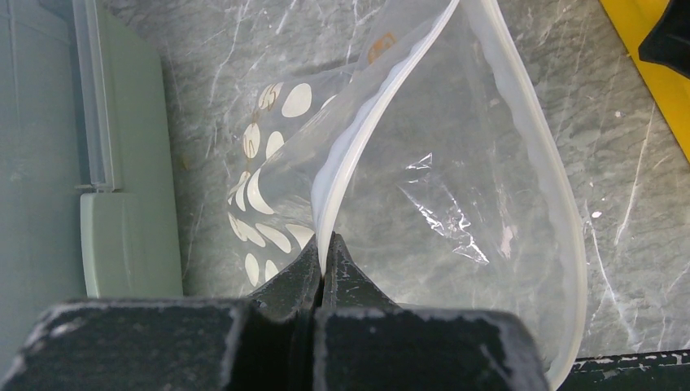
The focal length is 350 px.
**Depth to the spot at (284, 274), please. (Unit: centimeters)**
9.7

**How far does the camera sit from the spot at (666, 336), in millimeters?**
321

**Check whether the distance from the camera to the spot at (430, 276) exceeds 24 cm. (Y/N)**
Y.

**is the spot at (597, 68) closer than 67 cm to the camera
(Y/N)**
Y.

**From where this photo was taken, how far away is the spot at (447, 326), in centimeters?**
3.3

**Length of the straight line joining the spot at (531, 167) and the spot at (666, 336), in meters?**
0.197

